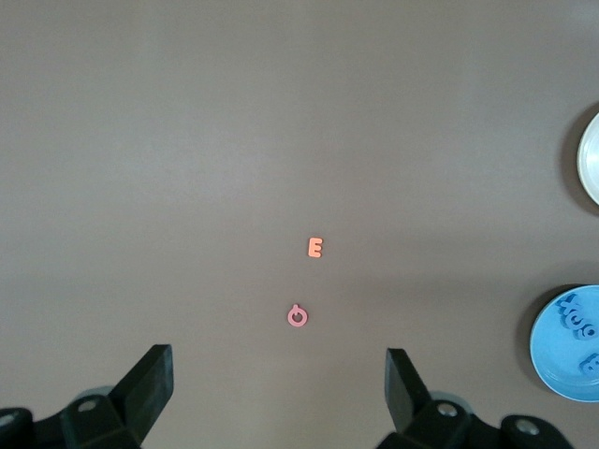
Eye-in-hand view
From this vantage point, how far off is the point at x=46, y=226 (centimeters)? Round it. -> 63 cm.
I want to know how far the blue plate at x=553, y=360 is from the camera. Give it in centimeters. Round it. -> 61 cm.
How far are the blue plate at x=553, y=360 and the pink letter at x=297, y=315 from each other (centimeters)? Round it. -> 44 cm.
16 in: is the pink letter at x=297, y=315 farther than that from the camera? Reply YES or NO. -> YES.
